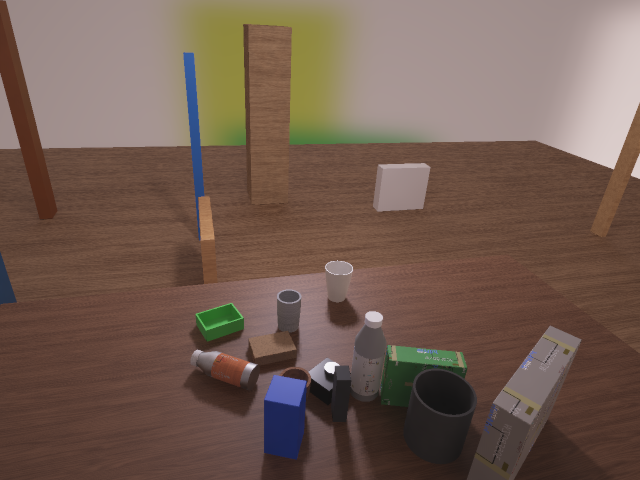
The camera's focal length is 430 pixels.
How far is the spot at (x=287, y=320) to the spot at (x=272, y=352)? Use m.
0.091
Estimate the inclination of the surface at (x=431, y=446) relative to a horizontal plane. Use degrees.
90
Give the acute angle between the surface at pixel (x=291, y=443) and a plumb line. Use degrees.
0
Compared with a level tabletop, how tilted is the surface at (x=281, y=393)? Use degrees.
0
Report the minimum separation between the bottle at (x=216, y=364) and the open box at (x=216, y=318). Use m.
0.058
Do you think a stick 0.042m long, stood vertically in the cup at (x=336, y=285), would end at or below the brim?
Yes
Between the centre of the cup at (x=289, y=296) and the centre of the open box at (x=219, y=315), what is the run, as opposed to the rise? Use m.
0.150
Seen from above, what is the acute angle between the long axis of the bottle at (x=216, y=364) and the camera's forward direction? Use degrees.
71
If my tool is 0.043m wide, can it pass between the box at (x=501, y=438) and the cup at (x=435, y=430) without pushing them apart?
No
